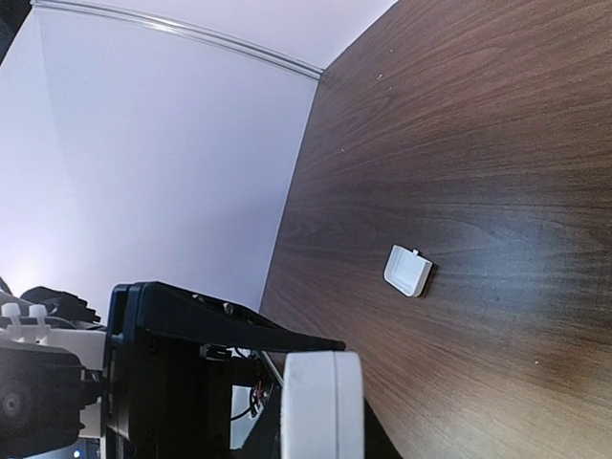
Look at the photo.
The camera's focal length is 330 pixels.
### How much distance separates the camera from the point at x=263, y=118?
Around 833 mm.

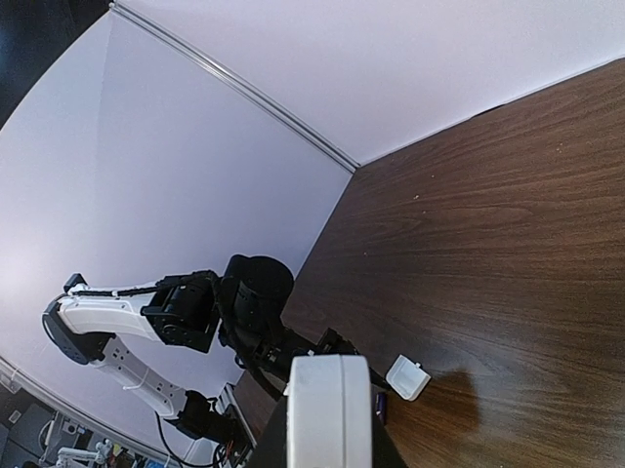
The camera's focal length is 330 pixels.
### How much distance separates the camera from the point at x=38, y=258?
Around 634 mm.

